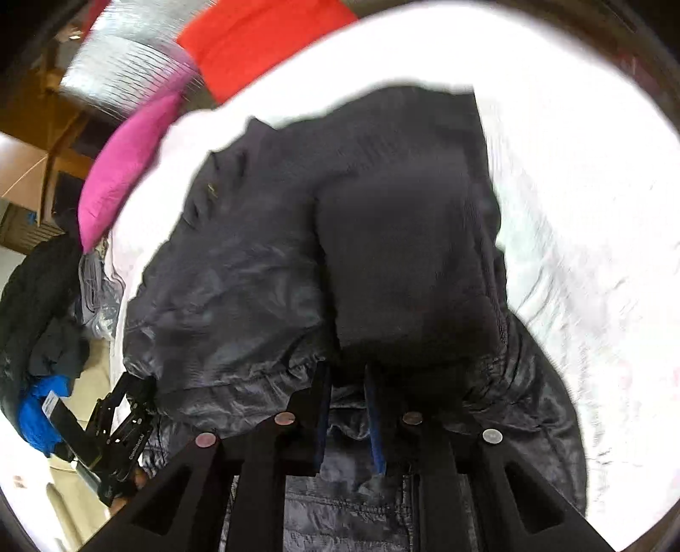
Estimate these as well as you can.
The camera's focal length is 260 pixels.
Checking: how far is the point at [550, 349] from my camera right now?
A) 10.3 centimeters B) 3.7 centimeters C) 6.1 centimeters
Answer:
A
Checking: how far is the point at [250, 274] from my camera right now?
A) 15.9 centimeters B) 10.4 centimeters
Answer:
A
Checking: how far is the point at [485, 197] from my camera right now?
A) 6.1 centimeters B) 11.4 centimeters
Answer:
B
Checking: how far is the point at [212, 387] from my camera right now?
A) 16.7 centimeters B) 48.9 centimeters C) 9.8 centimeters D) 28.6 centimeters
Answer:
A
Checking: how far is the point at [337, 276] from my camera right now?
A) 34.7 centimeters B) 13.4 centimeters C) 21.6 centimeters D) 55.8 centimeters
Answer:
B
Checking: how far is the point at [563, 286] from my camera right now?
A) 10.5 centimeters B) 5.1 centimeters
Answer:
A
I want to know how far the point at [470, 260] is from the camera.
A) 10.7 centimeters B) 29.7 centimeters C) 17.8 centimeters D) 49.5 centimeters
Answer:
A
